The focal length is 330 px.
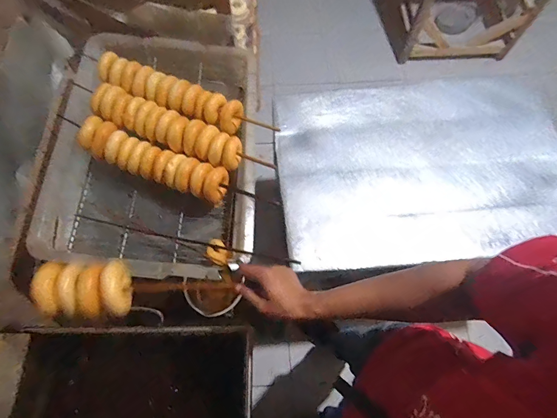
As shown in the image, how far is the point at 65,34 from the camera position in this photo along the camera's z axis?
927 mm

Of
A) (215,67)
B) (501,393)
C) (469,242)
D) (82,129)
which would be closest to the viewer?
(501,393)

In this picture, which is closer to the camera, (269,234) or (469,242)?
(469,242)

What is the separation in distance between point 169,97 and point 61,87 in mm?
362

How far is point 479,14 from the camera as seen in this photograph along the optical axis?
2.002 m

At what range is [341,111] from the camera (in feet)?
3.302

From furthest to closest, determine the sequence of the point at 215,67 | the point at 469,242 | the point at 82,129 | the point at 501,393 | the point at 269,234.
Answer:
the point at 269,234
the point at 215,67
the point at 469,242
the point at 82,129
the point at 501,393

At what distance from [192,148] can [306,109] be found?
39.4 cm

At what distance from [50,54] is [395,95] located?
102.1 cm

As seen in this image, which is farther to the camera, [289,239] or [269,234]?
[269,234]

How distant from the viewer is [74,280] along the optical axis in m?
0.542

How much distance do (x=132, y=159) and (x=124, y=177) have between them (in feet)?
0.348

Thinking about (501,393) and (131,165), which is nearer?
(501,393)

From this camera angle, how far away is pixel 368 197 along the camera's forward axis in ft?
3.048

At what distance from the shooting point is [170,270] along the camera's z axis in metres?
0.707

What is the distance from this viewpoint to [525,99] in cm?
96.0

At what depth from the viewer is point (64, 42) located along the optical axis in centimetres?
92.6

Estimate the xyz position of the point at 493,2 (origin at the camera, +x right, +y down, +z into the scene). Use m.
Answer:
(1.202, -1.156, 1.876)

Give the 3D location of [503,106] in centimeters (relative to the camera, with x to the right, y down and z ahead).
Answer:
(64.8, -29.6, 96.6)

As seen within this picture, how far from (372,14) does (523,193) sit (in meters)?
1.821

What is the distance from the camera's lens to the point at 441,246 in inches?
35.03

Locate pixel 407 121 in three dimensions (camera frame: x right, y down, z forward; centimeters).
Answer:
(38.5, -26.3, 99.5)

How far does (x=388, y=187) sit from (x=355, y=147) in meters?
0.150
